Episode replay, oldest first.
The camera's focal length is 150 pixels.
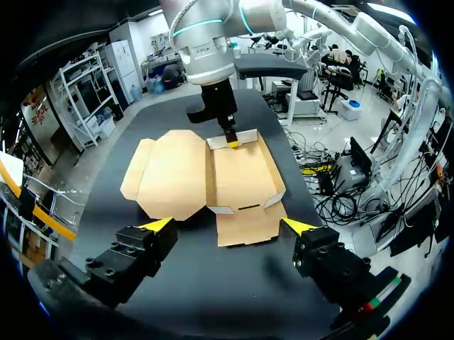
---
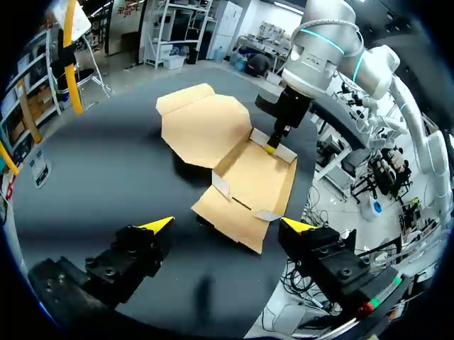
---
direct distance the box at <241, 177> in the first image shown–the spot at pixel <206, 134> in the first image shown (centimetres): 21
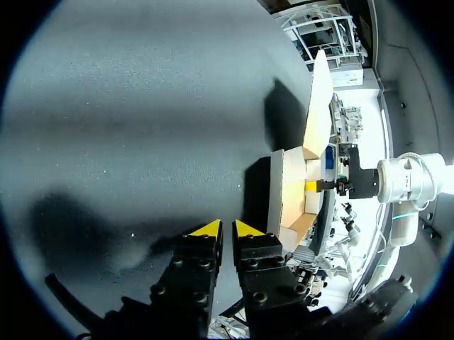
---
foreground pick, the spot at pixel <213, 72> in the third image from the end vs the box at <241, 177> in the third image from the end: spot at pixel <213, 72> in the third image from the end
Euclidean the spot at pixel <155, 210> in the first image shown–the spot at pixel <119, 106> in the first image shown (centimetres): 358
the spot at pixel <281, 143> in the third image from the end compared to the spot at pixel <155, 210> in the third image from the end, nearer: spot at pixel <155, 210> in the third image from the end
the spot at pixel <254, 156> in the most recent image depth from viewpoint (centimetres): 17
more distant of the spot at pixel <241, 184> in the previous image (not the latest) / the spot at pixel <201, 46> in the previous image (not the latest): spot at pixel <201, 46> in the previous image (not the latest)
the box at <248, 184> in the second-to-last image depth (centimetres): 31
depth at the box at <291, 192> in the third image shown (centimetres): 25
